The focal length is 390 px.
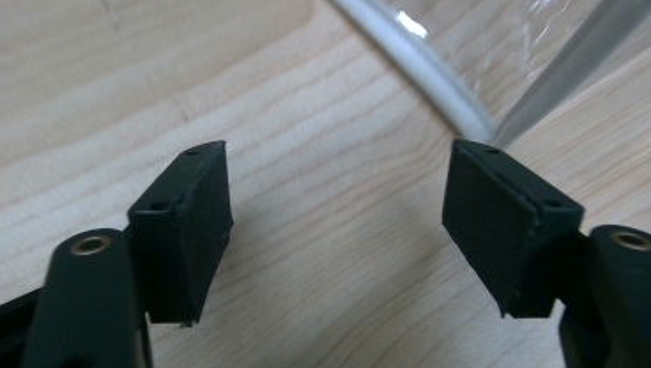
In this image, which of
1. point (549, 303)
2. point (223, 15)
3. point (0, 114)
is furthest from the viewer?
point (223, 15)

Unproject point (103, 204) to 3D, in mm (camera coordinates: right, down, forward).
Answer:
(-80, 7, 135)

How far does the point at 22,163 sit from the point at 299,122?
10.3 cm

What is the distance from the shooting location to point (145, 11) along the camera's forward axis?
0.161 metres

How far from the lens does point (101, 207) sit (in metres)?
0.135

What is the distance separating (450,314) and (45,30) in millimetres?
196

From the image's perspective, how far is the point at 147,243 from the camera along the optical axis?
73 millimetres

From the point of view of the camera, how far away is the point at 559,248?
0.077 m

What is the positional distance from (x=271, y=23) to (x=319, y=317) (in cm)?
12.6

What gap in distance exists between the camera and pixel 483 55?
177 millimetres

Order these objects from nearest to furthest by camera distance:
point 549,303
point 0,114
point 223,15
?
1. point 549,303
2. point 0,114
3. point 223,15

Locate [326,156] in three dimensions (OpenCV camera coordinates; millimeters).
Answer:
(0, -11, 155)

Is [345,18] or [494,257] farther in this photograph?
[345,18]

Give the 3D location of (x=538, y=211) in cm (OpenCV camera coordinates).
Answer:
(4.1, 0.5, 7.5)

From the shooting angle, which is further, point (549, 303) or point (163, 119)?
point (163, 119)

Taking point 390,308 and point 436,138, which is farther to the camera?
point 436,138

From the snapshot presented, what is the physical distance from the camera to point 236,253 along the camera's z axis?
0.140 m

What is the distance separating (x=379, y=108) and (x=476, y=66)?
51 mm

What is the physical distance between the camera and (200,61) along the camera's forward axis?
159 millimetres

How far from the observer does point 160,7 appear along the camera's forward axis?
16.3 centimetres

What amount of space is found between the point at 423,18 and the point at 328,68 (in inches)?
2.07

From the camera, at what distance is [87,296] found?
5.9cm

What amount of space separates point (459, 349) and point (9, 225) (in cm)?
16.3
